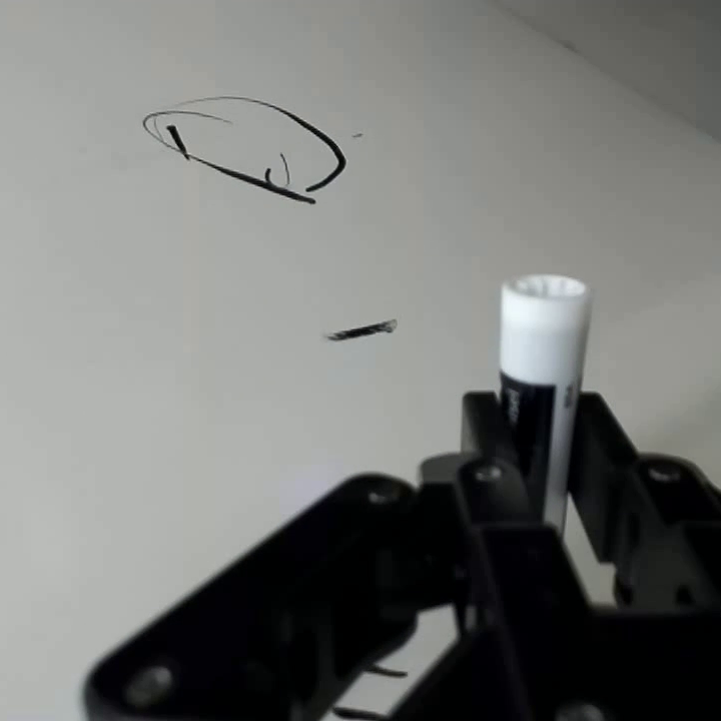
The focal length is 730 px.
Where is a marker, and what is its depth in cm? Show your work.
Position in the image: (545, 298)
Opposite edges: (532, 485), (548, 275)
Size in the image = sqrt((548 - 532)^2 + (485 - 275)^2) = 211 px
Real size ≈ 4.4 cm
Distance = focal length * real size / size in the image = 730 * 4.4 / 211 = 15.2 cm
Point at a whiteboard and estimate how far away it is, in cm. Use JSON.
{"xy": [64, 402], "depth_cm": 24.5}
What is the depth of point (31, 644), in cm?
19.3
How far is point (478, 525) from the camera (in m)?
0.106
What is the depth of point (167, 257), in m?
0.303
